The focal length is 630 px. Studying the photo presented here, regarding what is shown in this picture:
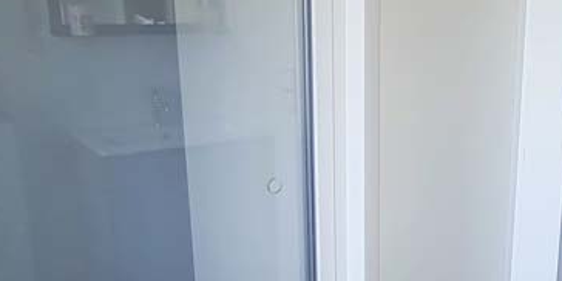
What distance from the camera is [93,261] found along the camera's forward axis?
1.41 m

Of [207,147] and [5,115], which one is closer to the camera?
[5,115]

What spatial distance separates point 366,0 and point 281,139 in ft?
1.30

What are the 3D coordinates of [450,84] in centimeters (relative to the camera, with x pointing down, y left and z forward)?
(-13, -38, 136)

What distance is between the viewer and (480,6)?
1360 millimetres

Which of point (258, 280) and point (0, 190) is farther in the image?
point (258, 280)

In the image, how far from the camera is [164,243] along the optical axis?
1.50 m

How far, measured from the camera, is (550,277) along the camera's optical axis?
1.45 metres

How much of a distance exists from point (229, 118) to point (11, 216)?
47 cm

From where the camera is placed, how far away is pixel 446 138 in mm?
1384

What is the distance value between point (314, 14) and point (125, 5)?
0.37 meters

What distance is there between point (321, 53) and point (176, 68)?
0.31 metres

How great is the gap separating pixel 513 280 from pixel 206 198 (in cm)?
81

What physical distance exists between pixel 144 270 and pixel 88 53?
488mm

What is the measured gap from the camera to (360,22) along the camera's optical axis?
4.00 ft

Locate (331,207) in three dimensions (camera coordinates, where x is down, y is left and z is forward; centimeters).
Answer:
(15, -11, 138)

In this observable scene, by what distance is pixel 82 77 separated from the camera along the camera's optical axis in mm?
1326

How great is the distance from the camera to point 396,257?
54.2 inches

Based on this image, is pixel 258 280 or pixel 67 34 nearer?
pixel 67 34

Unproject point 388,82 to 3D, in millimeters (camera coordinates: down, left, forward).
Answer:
(-120, -224, 1284)

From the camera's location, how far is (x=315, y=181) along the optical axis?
4.58ft
